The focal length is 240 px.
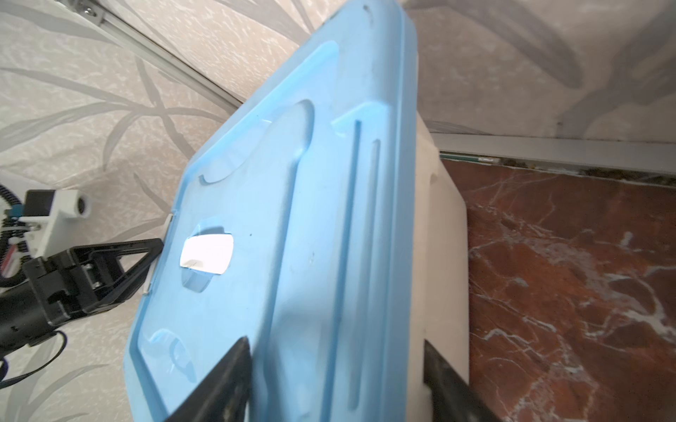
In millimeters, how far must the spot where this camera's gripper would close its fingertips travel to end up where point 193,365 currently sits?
108

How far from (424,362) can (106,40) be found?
675 millimetres

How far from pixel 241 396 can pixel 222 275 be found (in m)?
0.078

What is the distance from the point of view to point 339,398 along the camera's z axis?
67 mm

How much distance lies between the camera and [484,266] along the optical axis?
0.209 m

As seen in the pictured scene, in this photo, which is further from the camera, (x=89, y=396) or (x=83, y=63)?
(x=89, y=396)

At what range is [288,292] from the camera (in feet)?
0.319

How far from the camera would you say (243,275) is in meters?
0.128

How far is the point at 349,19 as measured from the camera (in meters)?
0.109

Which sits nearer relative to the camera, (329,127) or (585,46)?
(329,127)

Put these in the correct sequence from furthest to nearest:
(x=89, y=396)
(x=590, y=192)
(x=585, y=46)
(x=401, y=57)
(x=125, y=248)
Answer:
(x=89, y=396), (x=125, y=248), (x=590, y=192), (x=585, y=46), (x=401, y=57)

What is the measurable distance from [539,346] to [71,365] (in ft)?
2.840

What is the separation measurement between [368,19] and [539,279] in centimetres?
20.7

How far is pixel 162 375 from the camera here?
186 mm

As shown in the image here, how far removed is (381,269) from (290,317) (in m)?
0.043

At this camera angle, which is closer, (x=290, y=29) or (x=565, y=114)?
(x=565, y=114)

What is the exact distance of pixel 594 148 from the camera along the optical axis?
7.54 inches

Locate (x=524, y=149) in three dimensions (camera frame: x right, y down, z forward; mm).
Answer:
(185, -56, 225)

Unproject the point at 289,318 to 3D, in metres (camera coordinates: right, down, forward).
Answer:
(-0.015, 0.038, 0.093)

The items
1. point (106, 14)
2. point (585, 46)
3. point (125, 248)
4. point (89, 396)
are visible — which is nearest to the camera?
point (585, 46)

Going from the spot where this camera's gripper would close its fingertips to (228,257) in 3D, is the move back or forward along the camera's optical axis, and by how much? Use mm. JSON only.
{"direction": "forward", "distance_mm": 55}

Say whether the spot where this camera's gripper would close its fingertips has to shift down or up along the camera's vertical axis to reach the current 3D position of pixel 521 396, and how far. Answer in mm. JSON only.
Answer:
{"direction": "down", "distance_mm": 73}

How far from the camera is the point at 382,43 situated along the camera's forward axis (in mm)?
91

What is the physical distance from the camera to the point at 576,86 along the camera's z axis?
0.168m

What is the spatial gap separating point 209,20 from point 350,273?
0.378 m

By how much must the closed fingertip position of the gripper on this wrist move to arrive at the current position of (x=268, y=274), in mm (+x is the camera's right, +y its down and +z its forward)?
(-27, -24, 15)

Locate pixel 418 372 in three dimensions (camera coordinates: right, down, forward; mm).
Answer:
(28, 47, 74)
